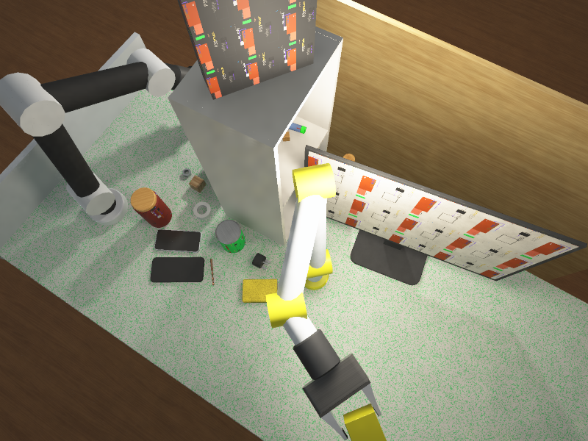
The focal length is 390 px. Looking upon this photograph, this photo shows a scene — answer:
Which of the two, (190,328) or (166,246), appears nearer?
(190,328)

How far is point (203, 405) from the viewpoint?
1.877 m

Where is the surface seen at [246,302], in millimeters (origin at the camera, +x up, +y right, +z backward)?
(-241, -139, -1141)

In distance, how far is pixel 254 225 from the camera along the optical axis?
1165 mm

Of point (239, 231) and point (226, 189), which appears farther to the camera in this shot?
point (239, 231)

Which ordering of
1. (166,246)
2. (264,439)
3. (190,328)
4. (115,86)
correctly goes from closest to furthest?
(115,86) → (264,439) → (190,328) → (166,246)

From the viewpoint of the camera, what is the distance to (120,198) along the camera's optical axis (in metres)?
1.229

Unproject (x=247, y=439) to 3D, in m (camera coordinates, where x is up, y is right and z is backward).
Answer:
(-1.032, -0.219, -1.828)

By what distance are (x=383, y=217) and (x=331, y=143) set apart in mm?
844

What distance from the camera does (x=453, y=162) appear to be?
141.1 centimetres

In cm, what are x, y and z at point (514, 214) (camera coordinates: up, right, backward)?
(2.4, 83.6, -147.1)

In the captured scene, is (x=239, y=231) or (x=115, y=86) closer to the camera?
(x=115, y=86)

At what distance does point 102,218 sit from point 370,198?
828mm

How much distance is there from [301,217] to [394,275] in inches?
21.15

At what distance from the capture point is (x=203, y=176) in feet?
4.234

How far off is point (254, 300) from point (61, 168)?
609 mm

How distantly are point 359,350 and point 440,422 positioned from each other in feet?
0.912

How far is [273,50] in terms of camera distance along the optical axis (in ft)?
2.056

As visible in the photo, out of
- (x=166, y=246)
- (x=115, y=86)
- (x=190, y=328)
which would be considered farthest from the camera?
(x=166, y=246)

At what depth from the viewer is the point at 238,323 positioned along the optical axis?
3.722 feet

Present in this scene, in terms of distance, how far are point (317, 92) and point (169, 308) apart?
0.745 metres

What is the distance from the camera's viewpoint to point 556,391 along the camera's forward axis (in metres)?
1.069

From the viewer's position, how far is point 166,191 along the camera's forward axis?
4.179 ft
